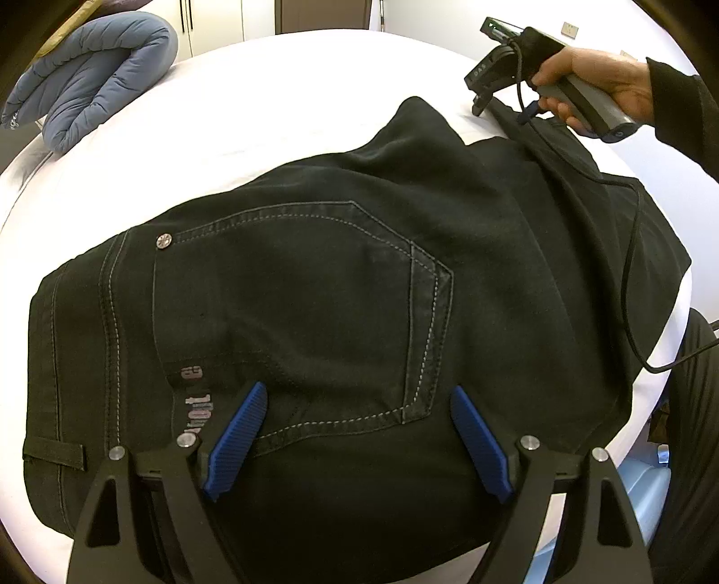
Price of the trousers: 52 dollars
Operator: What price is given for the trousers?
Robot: The price given for the trousers is 52 dollars.
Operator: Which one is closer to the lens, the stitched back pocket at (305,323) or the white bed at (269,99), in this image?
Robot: The stitched back pocket
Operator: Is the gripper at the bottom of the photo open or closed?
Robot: The gripper is open, with its two fingers apart.
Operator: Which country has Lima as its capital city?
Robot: Peru
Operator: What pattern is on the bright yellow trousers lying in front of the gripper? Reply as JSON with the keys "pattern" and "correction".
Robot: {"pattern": null, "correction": "The trousers are black, not bright yellow, and have no overall pattern."}
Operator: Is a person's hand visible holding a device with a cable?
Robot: Yes, at the upper right.
